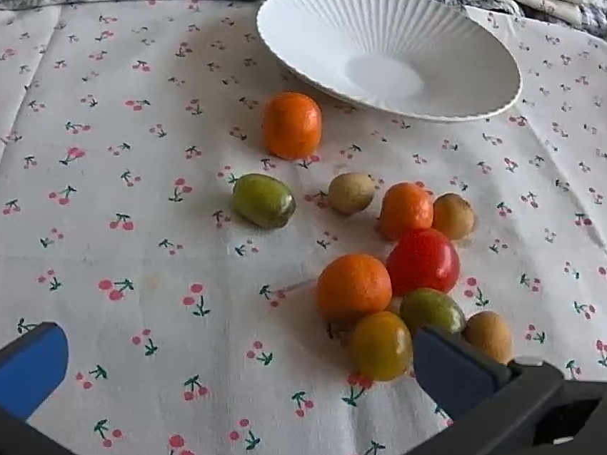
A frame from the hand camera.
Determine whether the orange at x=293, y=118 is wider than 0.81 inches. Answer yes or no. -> yes
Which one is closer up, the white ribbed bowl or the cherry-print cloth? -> the cherry-print cloth
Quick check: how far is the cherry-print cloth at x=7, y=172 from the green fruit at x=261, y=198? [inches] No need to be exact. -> roughly 6 inches
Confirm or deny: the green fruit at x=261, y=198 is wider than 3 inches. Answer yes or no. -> no
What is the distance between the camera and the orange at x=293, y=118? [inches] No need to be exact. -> roughly 13 inches
